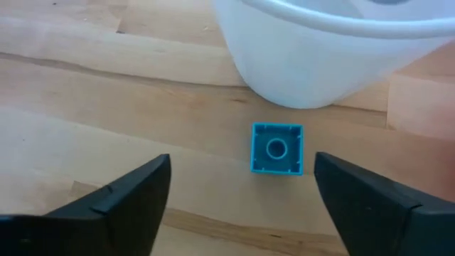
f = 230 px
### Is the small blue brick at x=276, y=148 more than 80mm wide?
No.

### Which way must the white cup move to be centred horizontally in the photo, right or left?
Left.

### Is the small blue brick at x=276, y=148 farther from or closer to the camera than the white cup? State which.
Farther.

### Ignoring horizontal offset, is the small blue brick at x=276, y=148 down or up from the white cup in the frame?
Down.

